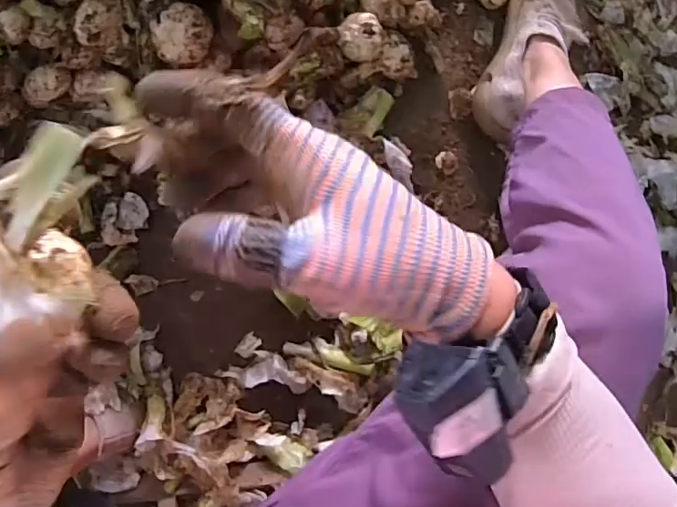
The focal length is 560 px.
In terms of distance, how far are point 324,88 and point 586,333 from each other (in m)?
0.375

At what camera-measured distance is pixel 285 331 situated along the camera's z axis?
58.2cm

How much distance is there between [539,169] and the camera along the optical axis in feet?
1.383

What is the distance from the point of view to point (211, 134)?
0.731 feet

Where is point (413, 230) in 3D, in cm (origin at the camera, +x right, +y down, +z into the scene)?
(2.9, -0.9, 21.2)

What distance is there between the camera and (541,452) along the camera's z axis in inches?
9.31

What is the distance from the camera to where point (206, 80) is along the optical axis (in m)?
0.214

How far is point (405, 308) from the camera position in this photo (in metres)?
0.215

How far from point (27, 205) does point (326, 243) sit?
0.104 m

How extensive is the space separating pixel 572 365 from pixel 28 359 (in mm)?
219

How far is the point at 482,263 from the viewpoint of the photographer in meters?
0.223

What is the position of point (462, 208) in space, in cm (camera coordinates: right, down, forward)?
(14.1, -5.1, 62.5)

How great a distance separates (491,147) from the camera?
0.630 meters

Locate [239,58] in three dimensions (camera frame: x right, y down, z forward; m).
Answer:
(-0.092, -0.193, 0.523)

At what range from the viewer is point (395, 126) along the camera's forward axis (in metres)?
0.609
